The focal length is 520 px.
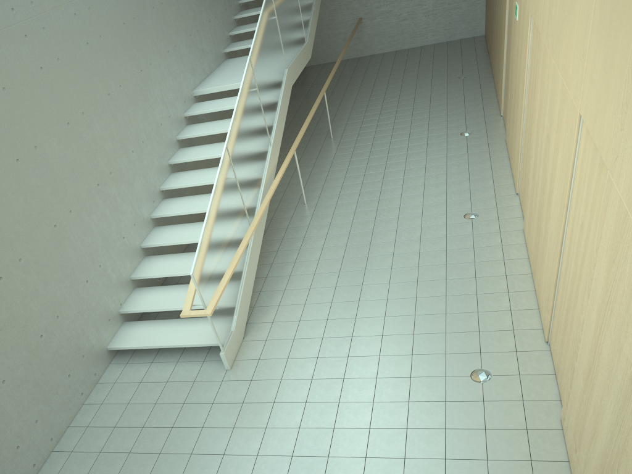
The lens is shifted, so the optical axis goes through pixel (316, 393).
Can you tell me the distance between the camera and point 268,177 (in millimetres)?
6782

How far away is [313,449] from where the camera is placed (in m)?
4.56

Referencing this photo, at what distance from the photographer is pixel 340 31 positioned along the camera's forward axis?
13643 millimetres

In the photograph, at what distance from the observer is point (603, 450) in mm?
3046

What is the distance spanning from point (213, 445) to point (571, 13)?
436 centimetres

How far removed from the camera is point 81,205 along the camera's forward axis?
564cm

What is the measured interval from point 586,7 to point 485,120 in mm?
6413

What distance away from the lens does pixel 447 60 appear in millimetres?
12172

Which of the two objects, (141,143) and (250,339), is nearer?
(250,339)

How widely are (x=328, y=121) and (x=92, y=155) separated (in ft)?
20.7

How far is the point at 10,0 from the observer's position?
4765mm

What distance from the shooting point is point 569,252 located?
4011 millimetres

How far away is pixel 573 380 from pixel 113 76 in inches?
241

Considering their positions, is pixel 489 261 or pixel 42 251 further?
pixel 489 261

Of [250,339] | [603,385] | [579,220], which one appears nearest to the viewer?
[603,385]

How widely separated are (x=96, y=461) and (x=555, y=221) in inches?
182

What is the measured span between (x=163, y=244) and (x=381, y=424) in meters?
3.86

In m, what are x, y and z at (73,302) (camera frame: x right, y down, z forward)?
(-2.55, -0.97, 5.52)

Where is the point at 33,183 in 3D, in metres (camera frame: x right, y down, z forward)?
(-2.70, -2.01, 5.00)

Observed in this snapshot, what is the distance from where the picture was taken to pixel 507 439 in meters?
4.25

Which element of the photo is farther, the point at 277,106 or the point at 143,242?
the point at 277,106

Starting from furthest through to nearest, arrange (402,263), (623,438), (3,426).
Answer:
1. (402,263)
2. (3,426)
3. (623,438)

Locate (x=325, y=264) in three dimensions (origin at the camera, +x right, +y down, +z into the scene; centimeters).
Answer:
(12, -166, 673)
